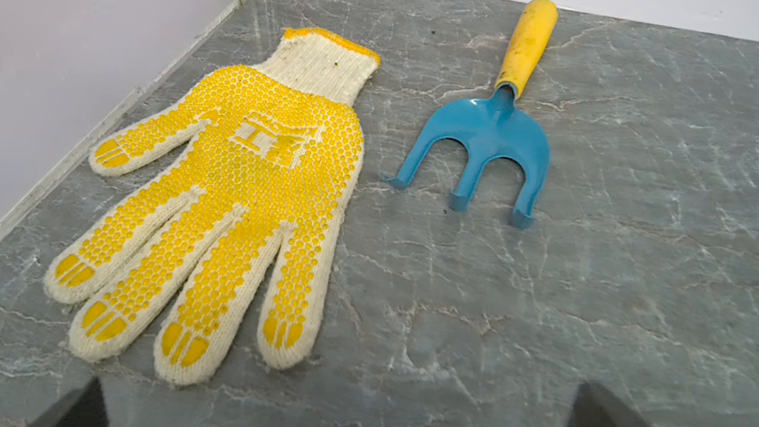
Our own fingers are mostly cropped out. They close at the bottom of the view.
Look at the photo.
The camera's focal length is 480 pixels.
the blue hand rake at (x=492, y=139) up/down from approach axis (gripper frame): 3.3 cm down
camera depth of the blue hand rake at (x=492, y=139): 27.4 cm
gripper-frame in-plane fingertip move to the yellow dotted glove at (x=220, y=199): 5.5 cm to the left, 5.0 cm down
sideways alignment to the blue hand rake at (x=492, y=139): 9.7 cm to the right
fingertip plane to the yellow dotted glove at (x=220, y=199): 15.1 cm
